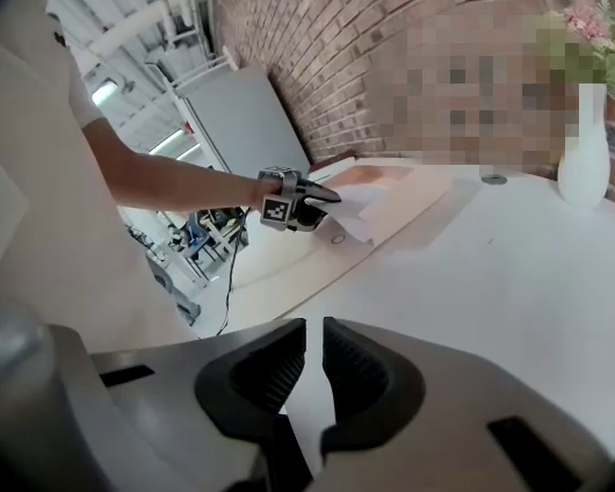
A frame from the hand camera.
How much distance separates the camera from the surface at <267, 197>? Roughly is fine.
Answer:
32 cm
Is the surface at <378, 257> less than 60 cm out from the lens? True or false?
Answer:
true
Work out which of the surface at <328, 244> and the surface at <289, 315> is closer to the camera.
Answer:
the surface at <289, 315>
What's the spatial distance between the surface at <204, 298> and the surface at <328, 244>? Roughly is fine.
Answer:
218 cm
